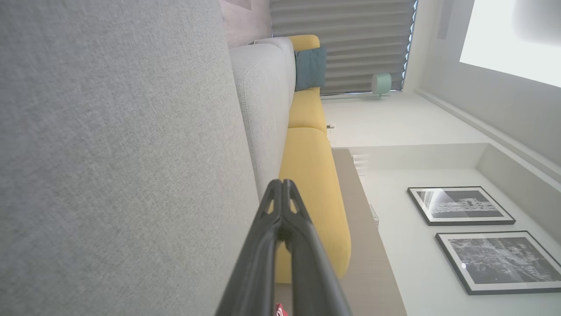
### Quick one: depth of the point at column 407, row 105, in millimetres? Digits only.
3008

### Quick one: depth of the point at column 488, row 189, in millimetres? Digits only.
1779

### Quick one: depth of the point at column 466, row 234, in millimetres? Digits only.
1405

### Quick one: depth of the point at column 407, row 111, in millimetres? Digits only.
2790

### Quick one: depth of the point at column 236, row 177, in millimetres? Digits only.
351

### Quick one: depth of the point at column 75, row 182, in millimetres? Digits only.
116

